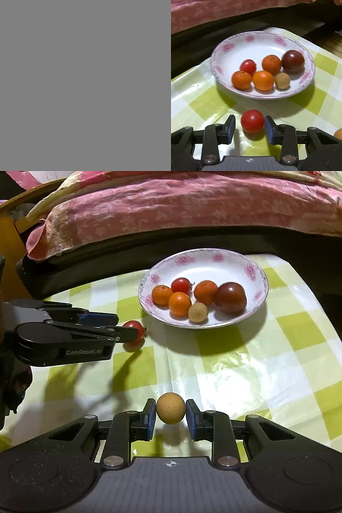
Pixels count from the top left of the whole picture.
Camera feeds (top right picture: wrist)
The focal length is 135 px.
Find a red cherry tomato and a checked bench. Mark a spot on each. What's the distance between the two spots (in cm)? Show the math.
Red cherry tomato: at (252, 121), depth ≈ 13.8 cm
Checked bench: at (339, 77), depth ≈ 23.6 cm
Offset across the image ≈ 19.3 cm
Depth offset = 23.6 − 13.8 = 9.8 cm
Distance = √(offset across the image² + depth offset²) = √(19.3² + 9.8²) = 21.6 cm
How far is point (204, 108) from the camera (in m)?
0.196
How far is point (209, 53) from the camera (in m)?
0.269
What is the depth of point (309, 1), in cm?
43.0
